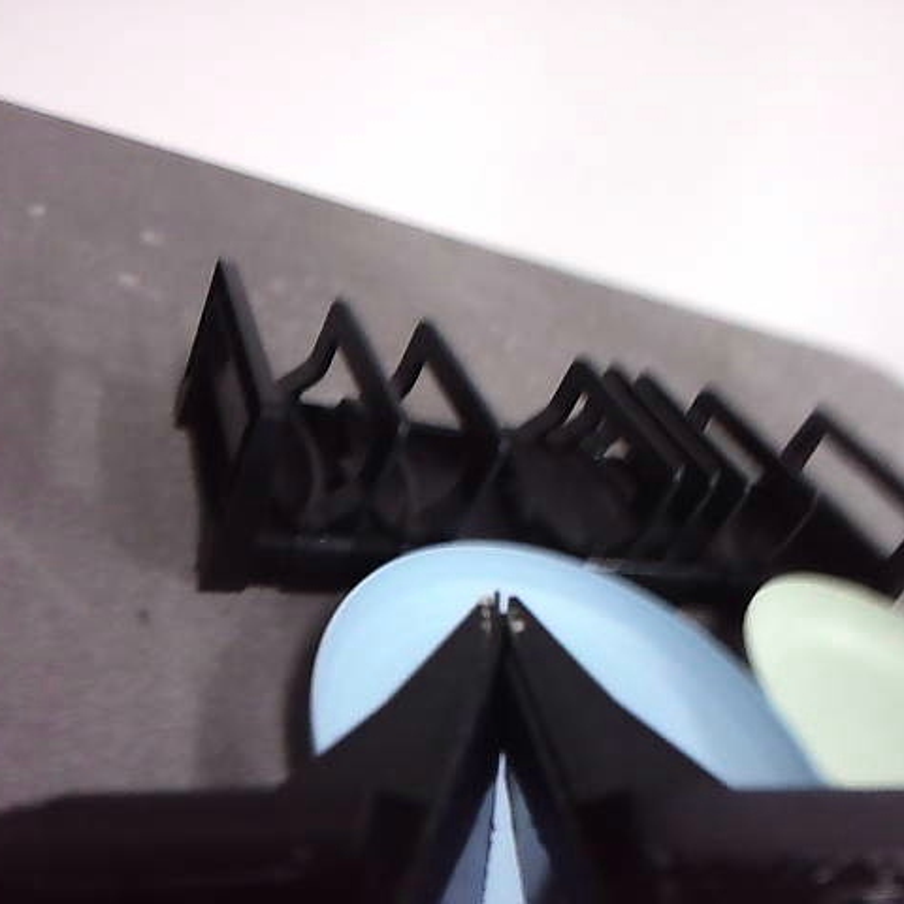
Taken left-right from the claw, the blue plate @ (637, 650) is located 6.0 cm right.
Taken left-right from the claw, the rack @ (524, 473) is located 1.2 cm right.
Along the gripper's pointing direction, the blue plate @ (637, 650) lies ahead of the fingertips by 20.3 cm.
Ignoring sideways offset, the rack @ (524, 473) is ahead of the fingertips along the gripper's axis by 29.2 cm.
